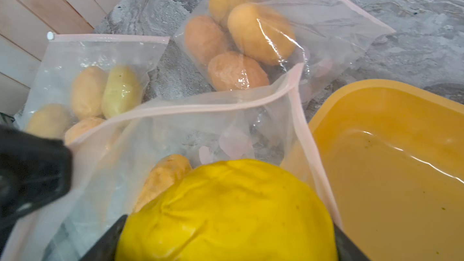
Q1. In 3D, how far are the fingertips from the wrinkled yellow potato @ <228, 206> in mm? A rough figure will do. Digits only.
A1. 35

